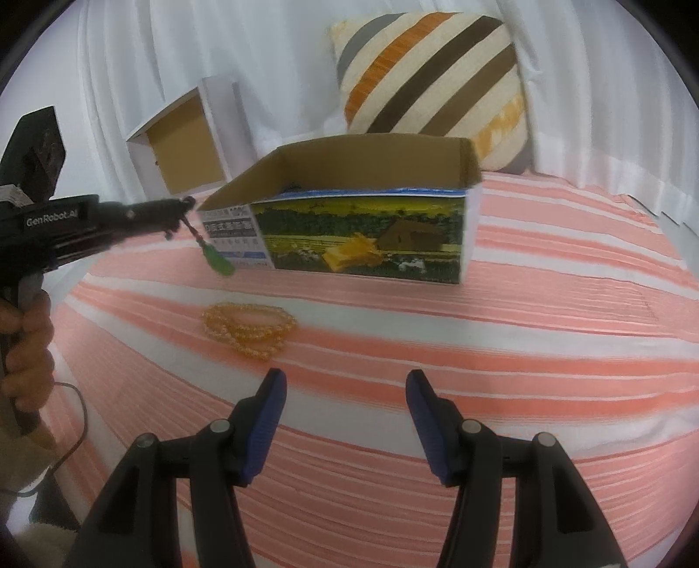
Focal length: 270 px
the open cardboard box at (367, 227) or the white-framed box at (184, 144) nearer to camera The open cardboard box is closer to the camera.
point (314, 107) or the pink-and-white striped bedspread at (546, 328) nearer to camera The pink-and-white striped bedspread at (546, 328) is closer to the camera.
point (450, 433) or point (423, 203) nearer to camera Point (450, 433) is closer to the camera.
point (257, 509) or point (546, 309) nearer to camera Point (257, 509) is closer to the camera.
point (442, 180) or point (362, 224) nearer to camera Point (362, 224) is closer to the camera.
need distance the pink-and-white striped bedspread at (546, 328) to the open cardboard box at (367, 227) 0.163 m or so.
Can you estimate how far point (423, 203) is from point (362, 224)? The distance is about 0.052 m.
